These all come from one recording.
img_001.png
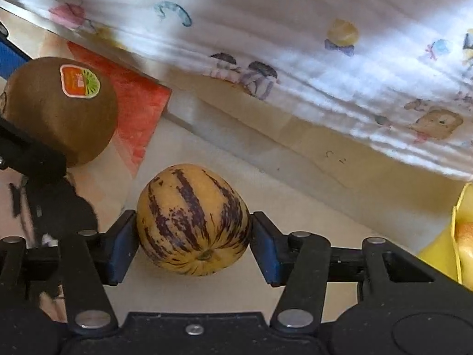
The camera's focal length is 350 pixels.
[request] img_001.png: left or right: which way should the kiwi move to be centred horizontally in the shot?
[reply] right
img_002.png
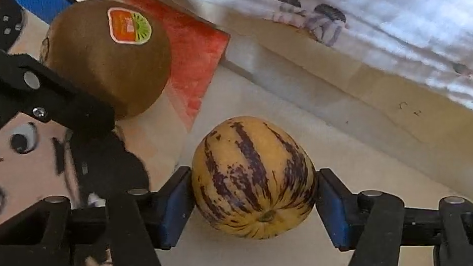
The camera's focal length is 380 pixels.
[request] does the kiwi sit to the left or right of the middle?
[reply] left
